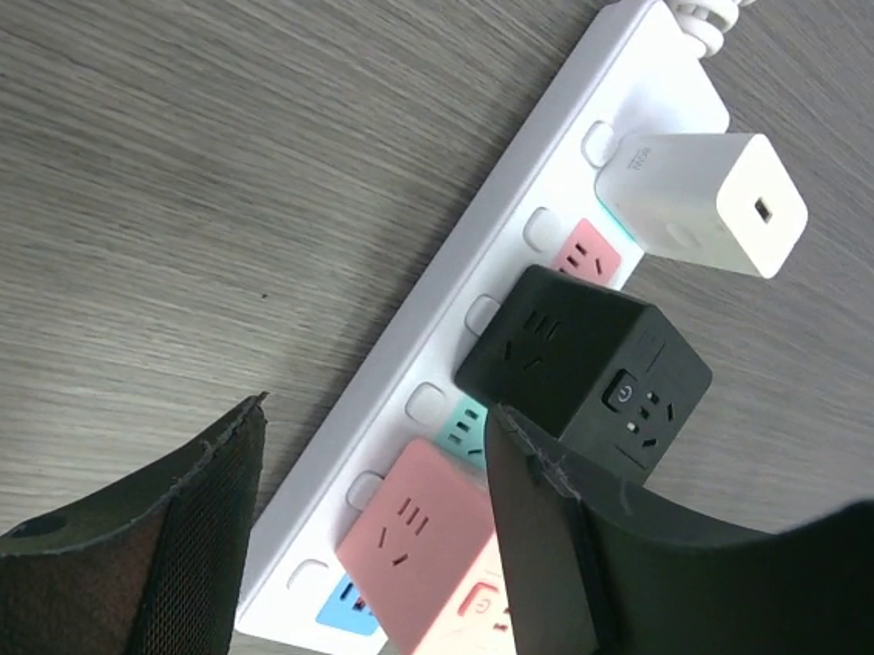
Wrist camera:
Which vertical edge of the picture, right or left, is furthest from the black plug near (584, 369)?
Options: left | right
left
Which side edge, left or right, could the socket near (623, 70) reach with the shorter sideways trip?
Options: right | left
right
Would a line sliding down from the top of the photo reach the black plug near (584, 369) before the socket near (623, 70)?
Options: yes | no
no
